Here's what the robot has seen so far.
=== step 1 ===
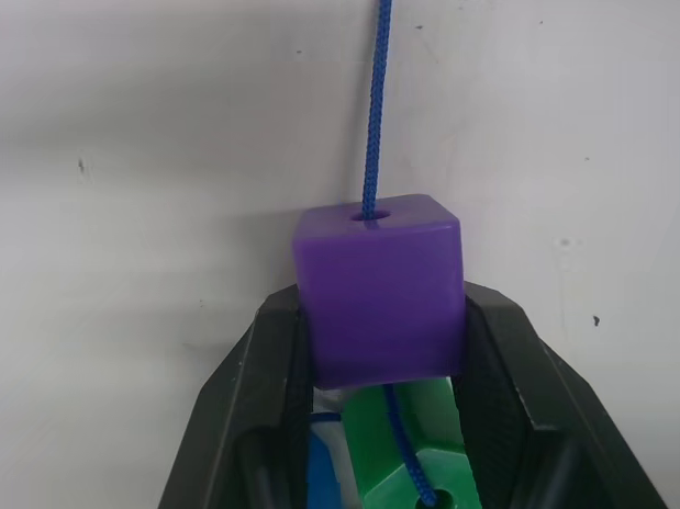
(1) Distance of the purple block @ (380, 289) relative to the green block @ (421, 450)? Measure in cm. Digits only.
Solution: 4
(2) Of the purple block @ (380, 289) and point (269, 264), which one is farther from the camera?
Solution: point (269, 264)
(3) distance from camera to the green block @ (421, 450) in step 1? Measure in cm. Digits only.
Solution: 9
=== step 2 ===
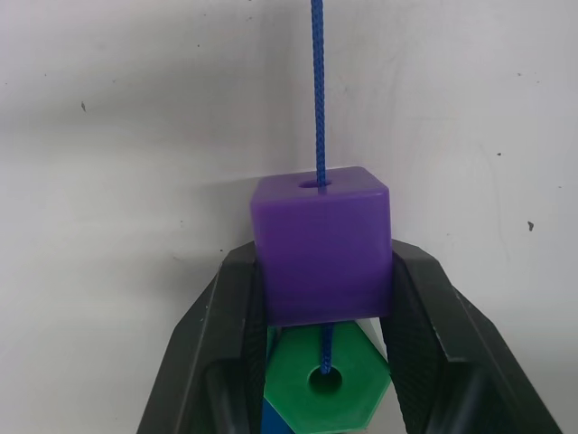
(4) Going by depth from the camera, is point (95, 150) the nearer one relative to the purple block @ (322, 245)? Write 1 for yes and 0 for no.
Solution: 0
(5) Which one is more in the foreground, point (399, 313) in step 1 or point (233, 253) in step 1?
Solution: point (399, 313) in step 1
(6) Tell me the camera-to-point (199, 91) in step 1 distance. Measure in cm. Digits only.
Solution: 9
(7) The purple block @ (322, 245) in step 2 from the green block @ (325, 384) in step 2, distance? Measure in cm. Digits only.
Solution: 4
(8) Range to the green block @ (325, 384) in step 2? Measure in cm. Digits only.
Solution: 9
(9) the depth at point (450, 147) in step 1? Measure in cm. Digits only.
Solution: 9
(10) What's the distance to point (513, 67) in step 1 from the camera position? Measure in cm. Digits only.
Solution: 9
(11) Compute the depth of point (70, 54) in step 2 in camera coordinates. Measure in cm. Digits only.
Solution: 9
